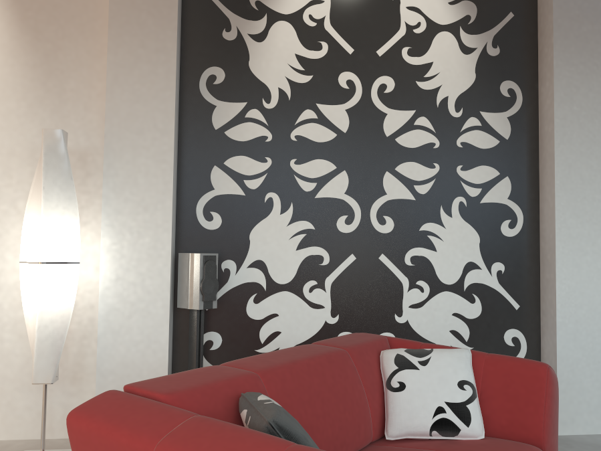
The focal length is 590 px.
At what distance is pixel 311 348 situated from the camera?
245cm

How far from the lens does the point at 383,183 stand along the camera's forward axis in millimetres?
3854

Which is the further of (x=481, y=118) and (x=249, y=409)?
(x=481, y=118)

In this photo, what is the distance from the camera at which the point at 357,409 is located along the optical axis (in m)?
2.34

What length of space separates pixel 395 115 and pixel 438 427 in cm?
216

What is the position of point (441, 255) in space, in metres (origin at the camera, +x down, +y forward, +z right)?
(0.20, 3.87, 0.93)

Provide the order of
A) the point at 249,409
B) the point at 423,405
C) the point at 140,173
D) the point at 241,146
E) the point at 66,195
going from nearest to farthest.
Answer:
the point at 249,409
the point at 423,405
the point at 66,195
the point at 140,173
the point at 241,146

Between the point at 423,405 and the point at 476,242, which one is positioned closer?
the point at 423,405

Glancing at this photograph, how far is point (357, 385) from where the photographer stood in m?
2.40

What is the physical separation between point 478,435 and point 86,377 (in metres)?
2.36

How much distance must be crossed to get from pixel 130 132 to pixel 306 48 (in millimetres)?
1248

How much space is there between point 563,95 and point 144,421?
3379 mm

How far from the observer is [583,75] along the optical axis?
382 cm

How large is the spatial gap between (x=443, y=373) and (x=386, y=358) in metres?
0.25

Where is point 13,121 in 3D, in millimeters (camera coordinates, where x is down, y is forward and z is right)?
(-631, 3637, -1743)

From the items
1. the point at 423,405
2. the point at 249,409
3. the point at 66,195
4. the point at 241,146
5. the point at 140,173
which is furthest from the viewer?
the point at 241,146

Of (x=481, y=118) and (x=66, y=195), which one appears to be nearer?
(x=66, y=195)

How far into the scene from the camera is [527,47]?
13.1 feet

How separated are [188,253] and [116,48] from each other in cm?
129

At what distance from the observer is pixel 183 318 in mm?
3691

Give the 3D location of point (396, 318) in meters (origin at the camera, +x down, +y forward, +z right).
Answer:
(0.60, 3.83, 0.62)

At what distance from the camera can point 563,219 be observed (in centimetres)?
376

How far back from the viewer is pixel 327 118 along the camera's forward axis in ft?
12.6
